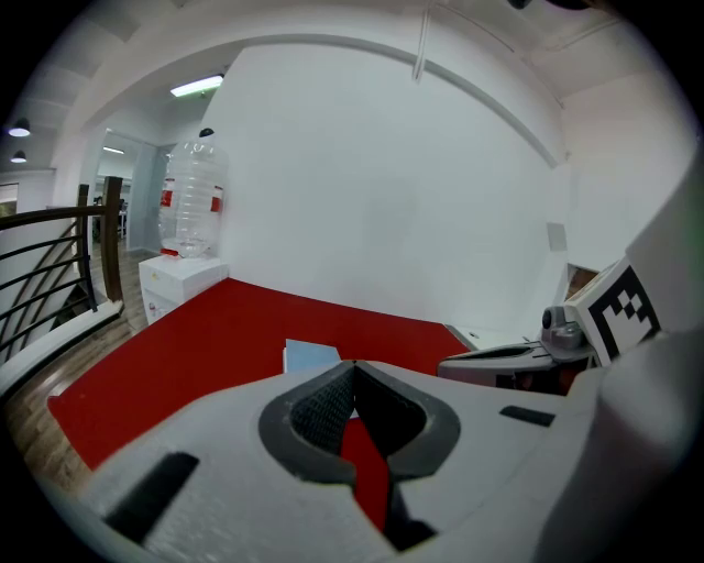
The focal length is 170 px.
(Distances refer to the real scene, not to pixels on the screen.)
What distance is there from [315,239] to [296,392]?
0.678 meters

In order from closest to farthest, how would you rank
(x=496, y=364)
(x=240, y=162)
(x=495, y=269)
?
(x=496, y=364) → (x=240, y=162) → (x=495, y=269)

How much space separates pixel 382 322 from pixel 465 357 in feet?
1.889

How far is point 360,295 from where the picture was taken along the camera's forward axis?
767mm

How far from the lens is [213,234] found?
1.947 feet

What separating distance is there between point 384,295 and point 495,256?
2.233ft

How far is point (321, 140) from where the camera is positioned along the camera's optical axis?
57.3 centimetres

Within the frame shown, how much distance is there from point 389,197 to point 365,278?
0.373 metres

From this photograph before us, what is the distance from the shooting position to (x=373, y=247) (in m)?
0.711

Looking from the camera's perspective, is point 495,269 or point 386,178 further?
point 495,269

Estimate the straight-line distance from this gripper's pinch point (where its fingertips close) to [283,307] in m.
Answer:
0.578

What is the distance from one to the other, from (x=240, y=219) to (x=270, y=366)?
64.1 cm

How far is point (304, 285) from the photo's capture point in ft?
2.420

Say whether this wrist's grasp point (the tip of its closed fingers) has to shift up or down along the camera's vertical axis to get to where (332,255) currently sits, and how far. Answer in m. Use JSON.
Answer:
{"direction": "up", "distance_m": 0.163}

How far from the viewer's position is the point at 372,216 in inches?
26.55

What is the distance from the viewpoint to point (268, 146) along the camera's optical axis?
0.560 metres

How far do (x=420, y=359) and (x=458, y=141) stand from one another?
100.8cm

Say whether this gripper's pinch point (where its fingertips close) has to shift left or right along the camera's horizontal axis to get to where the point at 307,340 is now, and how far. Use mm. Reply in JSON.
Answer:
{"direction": "left", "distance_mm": 144}

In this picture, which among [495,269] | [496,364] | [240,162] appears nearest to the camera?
[496,364]

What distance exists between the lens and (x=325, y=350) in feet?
1.421

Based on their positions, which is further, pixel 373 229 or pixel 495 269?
pixel 495 269

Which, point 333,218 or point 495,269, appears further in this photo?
point 495,269

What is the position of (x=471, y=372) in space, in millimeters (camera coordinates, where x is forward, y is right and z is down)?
(110, 98, 76)

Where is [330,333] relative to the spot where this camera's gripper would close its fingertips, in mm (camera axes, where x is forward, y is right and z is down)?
(430, -83, 125)

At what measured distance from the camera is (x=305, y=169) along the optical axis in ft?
1.982

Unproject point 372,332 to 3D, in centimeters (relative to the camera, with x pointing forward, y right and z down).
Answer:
(61.2, 7.4, 19.8)

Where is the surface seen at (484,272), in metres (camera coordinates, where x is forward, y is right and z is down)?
(0.777, 0.727, -0.048)
